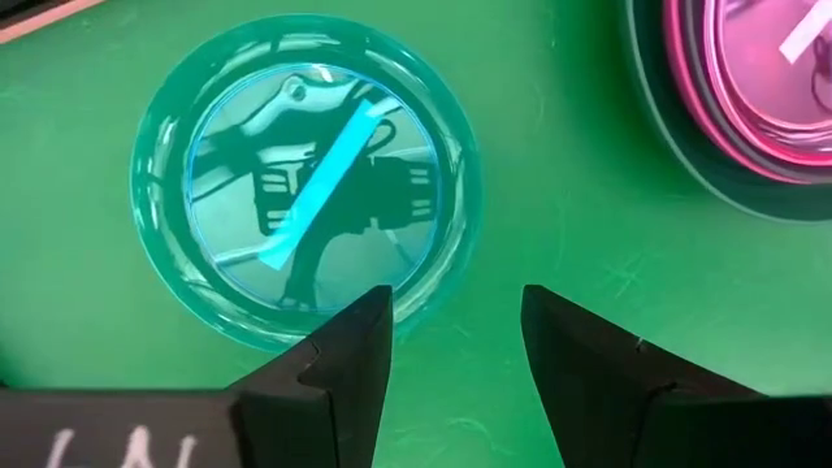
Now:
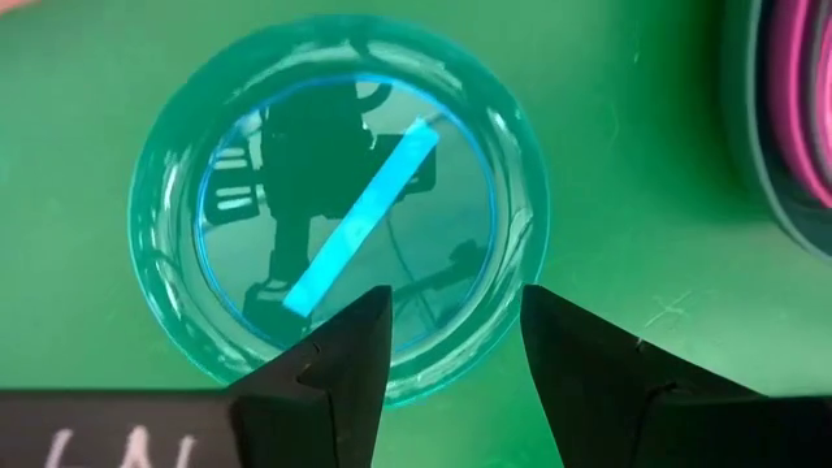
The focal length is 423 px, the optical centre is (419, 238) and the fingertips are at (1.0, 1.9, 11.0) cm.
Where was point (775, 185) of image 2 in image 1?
[685, 150]
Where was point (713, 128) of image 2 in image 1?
[630, 107]
